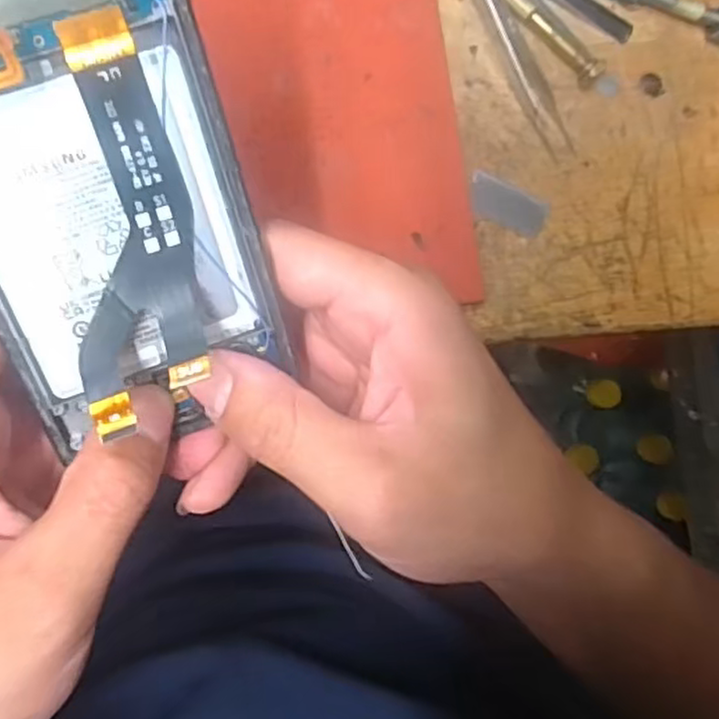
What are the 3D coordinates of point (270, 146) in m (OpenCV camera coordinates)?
(-0.040, -0.094, 0.297)

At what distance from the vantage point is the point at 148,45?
6.16 inches

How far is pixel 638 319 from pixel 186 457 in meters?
0.23

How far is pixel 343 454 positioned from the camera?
18.6 centimetres

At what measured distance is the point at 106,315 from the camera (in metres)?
0.18

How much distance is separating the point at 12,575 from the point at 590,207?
285 mm

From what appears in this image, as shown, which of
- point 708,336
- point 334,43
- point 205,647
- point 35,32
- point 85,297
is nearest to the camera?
point 35,32

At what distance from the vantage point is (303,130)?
0.30m

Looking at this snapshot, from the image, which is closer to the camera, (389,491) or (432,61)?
(389,491)

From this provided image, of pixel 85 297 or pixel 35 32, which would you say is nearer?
pixel 35 32

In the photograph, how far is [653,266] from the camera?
0.35m

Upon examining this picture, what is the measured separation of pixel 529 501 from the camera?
0.656 feet

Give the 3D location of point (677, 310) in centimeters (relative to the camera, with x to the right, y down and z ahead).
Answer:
(14.6, -2.6, 34.8)

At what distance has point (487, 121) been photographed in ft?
1.08

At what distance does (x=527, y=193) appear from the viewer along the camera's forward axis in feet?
1.09

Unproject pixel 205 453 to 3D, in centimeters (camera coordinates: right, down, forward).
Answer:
(-4.8, 2.8, 21.3)

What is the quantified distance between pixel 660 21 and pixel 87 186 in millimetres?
302

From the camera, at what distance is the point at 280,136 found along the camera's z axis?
0.30 m

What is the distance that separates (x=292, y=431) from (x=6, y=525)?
3.12 inches

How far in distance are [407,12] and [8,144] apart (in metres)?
0.22

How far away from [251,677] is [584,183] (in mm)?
272

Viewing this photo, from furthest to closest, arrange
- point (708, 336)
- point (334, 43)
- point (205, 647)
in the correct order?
point (708, 336)
point (205, 647)
point (334, 43)

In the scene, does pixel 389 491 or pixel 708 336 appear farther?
pixel 708 336
